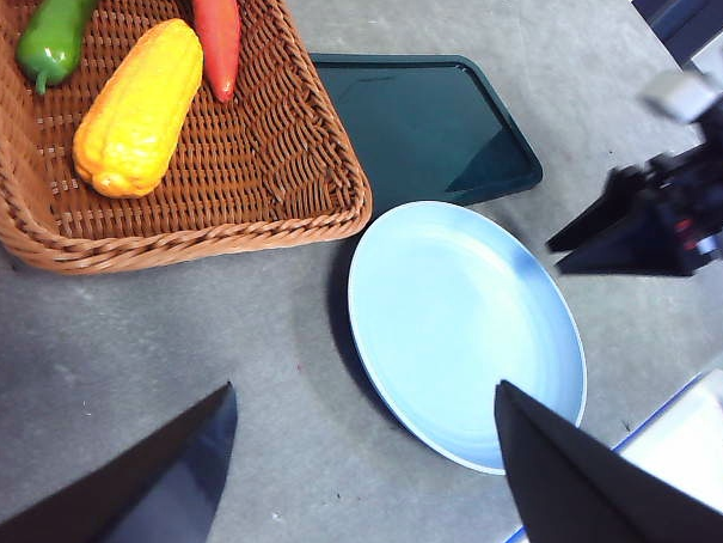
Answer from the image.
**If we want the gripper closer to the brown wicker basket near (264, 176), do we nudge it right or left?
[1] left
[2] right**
1

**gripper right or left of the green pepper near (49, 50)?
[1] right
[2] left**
1

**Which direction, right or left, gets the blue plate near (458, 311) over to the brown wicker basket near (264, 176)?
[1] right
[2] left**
2

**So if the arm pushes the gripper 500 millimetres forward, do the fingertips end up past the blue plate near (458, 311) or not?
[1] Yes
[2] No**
1

